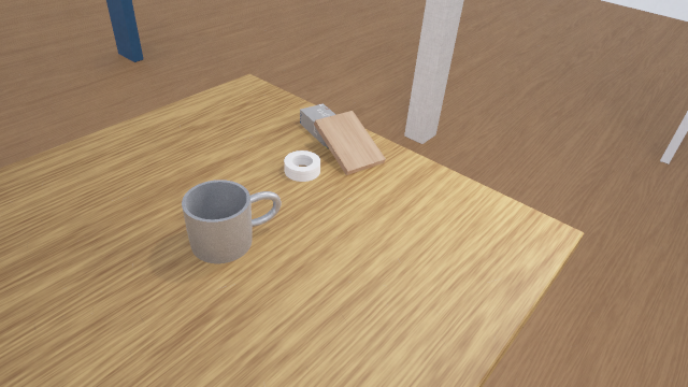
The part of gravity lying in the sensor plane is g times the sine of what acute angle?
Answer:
roughly 52 degrees
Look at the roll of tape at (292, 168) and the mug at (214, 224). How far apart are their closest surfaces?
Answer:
roughly 3.9 inches
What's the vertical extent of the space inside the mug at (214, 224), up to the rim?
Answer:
roughly 2.4 inches
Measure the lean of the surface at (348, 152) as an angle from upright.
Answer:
roughly 70 degrees
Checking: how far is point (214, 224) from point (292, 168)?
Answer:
roughly 7.9 inches
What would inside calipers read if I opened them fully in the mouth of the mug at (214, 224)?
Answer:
roughly 2.8 inches
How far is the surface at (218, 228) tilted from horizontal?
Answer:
roughly 90 degrees
